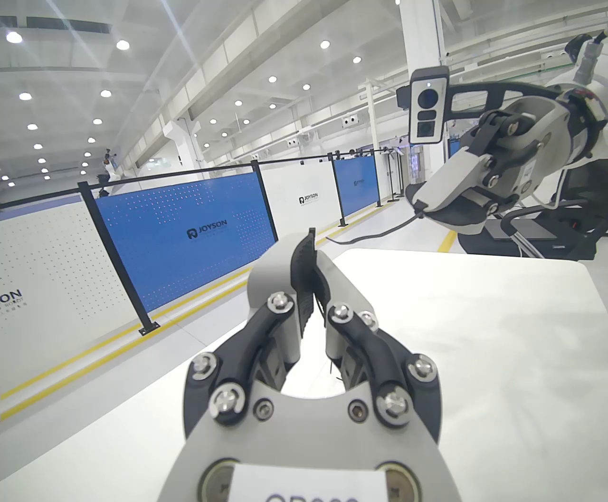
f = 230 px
Operator: Say the depth of the surface at (251, 260). Use m. Just the number.
Robot: 2.54
Operator: Say the depth of the surface at (90, 53). Use m. Just the number.
Robot: 2.87
Operator: Say the depth of the surface at (70, 343). Use m. Just the number.
Robot: 1.48
Operator: Say the depth of the surface at (106, 62). Use m. Just the number.
Robot: 3.15
Operator: Say the depth of the surface at (256, 224). Use m. Just the number.
Robot: 2.57
Operator: Say the depth of the surface at (188, 59). Use m. Just the number.
Robot: 3.72
